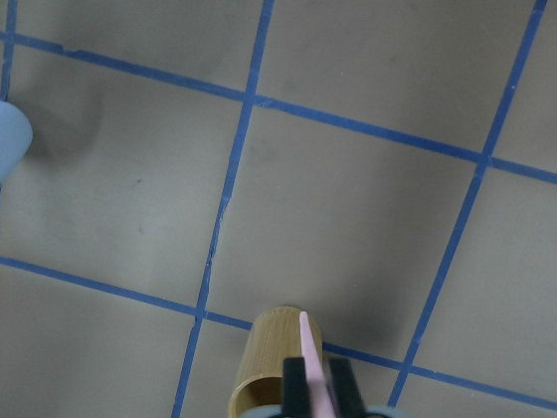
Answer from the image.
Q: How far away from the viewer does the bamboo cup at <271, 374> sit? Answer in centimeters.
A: 38.0 centimeters.
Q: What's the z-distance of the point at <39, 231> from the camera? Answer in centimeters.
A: 50.8 centimeters.
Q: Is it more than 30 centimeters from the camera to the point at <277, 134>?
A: Yes.
